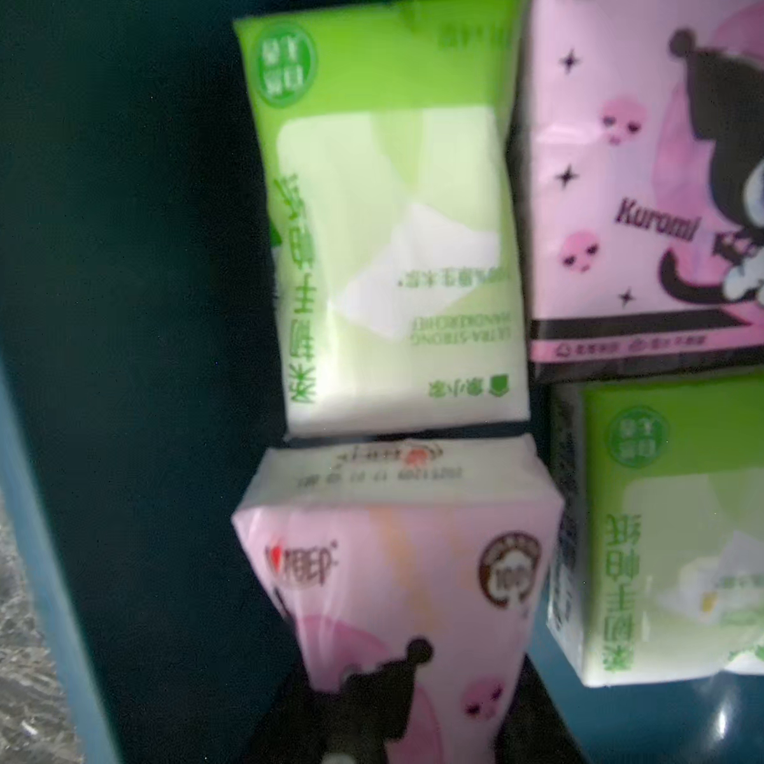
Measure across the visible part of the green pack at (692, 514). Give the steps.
Real size ≈ 7.0 cm
Edges: (689, 678), (695, 375)
Apparent size = √((695 - 689)² + (678 - 375)²) = 303 px
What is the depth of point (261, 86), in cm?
7.3
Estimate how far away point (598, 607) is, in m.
0.099
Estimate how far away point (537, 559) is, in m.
0.069
